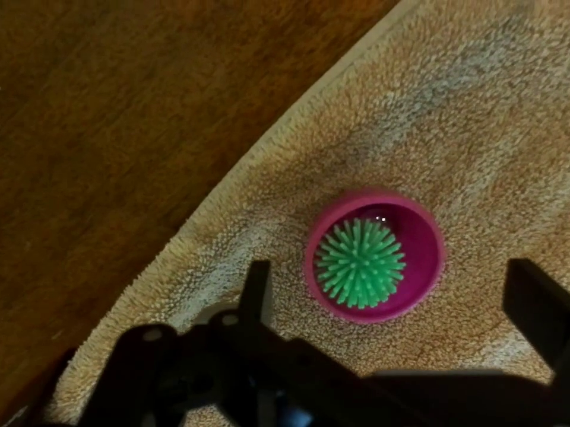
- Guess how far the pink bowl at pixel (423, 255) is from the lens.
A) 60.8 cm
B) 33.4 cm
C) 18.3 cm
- C
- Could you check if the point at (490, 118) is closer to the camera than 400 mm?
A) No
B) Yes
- B
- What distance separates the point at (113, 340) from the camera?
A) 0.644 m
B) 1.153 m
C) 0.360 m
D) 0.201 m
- D
